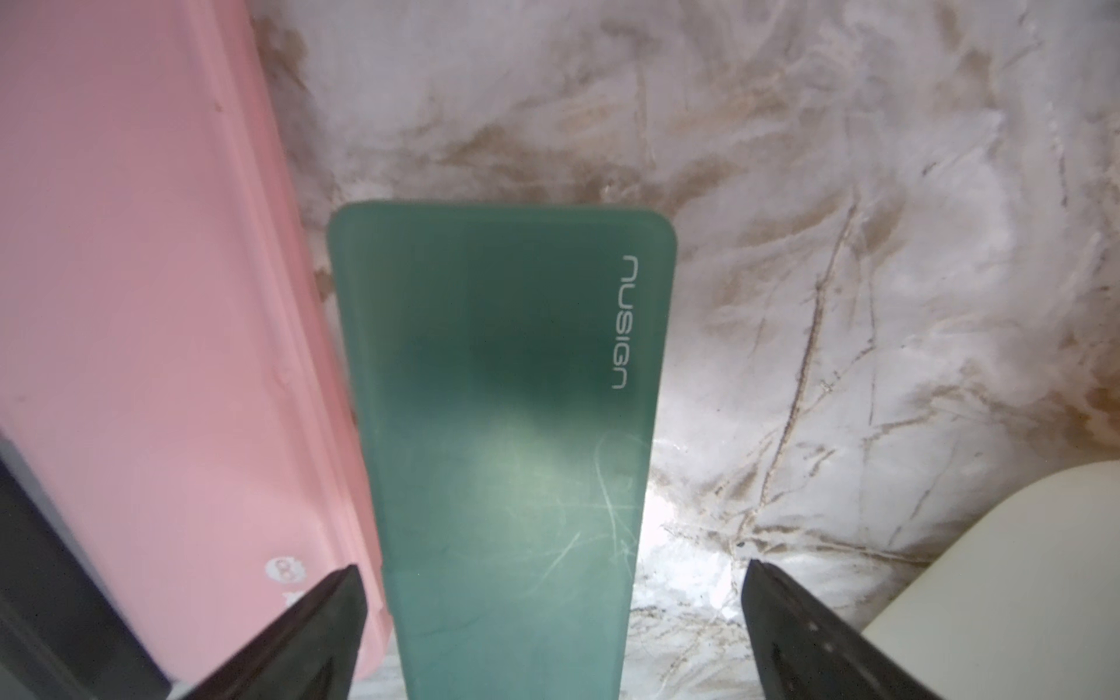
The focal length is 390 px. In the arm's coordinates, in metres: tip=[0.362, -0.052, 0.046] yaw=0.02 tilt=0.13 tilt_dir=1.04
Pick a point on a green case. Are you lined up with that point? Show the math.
Green case: pixel (503, 307)
Going straight down, the gripper lands at: (551, 554)
Error right in the picture ≈ -0.010 m
Error up in the picture ≈ 0.062 m
Picture right, in the arm's axes = (cos(yaw), sin(yaw)) = (cos(0.02), sin(0.02)) = (1.000, 0.020)
Picture up, in the arm's axes = (-sin(yaw), cos(yaw)) = (-0.020, 1.000)
Move = error right × picture right + error up × picture up = -0.010 × (1.000, 0.020) + 0.062 × (-0.020, 1.000) = (-0.011, 0.062) m
Goal = tip + move = (0.362, -0.052) + (-0.011, 0.062) = (0.351, 0.010) m
Distance to move = √((-0.011)² + 0.062²) = 0.063 m
Lined up (within 0.02 m)? 0.063 ≥ 0.02, so no
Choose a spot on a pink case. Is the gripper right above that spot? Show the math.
Pink case: pixel (177, 421)
Going straight down, the gripper lands at: (551, 554)
Error right in the picture ≈ -0.088 m
Error up in the picture ≈ 0.036 m
Picture right, in the arm's axes = (cos(yaw), sin(yaw)) = (cos(0.02), sin(0.02)) = (1.000, 0.020)
Picture up, in the arm's axes = (-sin(yaw), cos(yaw)) = (-0.020, 1.000)
Move = error right × picture right + error up × picture up = -0.088 × (1.000, 0.020) + 0.036 × (-0.020, 1.000) = (-0.089, 0.034) m
Goal = tip + move = (0.362, -0.052) + (-0.089, 0.034) = (0.273, -0.018) m
Distance to move = √((-0.089)² + 0.034²) = 0.095 m
Lined up (within 0.02 m)? 0.095 ≥ 0.02, so no
